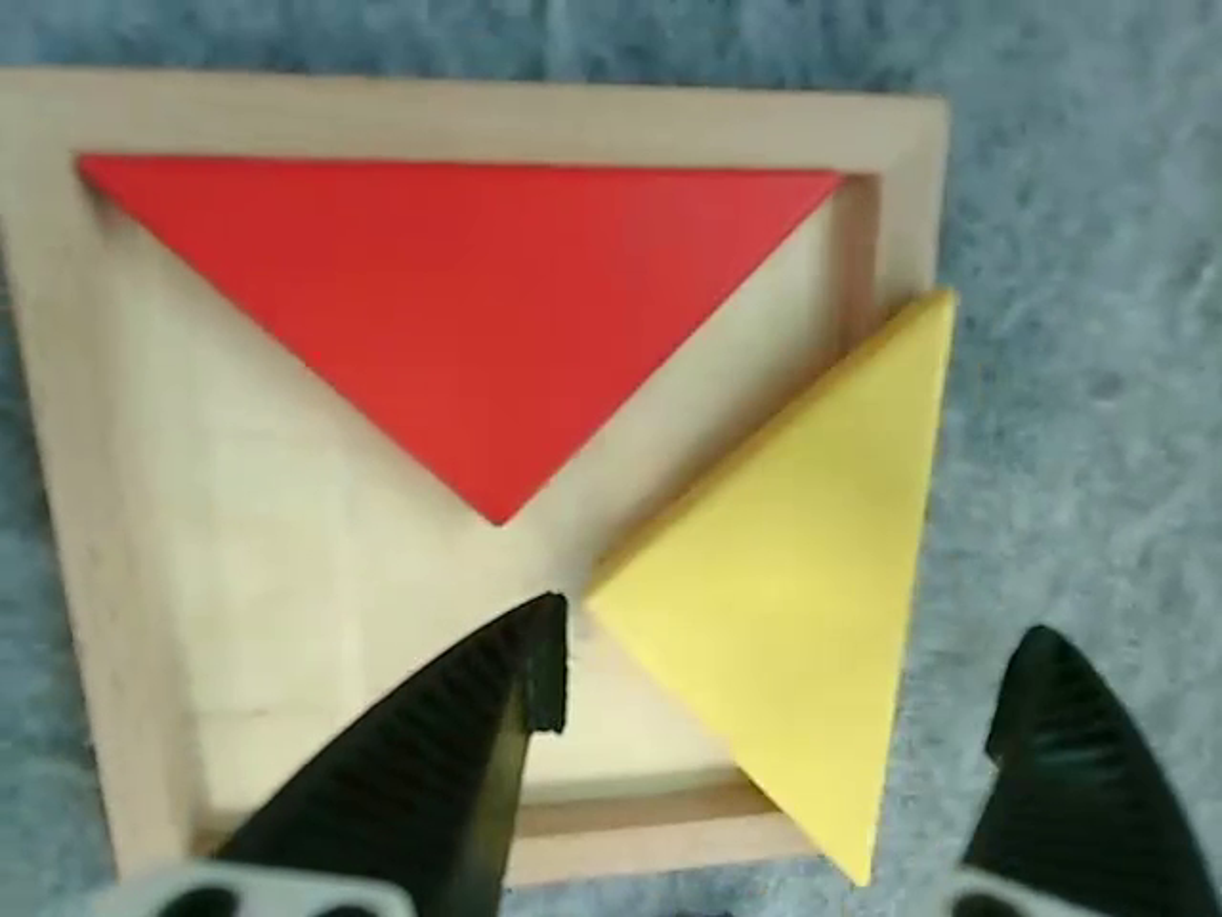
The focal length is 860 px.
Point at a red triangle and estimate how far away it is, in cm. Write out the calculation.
Position in the image: (468, 304)
Endpoints: (454, 491), (461, 164)
Size in pixels = sqrt((461 - 454)^2 + (491 - 164)^2) = 327 px
Physical size ≈ 4.4 cm
Depth = focal length * physical size / size in pixels = 860 * 4.4 / 327 = 11.6 cm
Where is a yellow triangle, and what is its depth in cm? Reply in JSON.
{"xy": [802, 572], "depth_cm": 13.5}
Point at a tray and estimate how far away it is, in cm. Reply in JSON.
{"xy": [54, 476], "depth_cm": 11.4}
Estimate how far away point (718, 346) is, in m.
0.13
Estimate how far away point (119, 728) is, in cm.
12.6
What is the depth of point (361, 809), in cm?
8.3
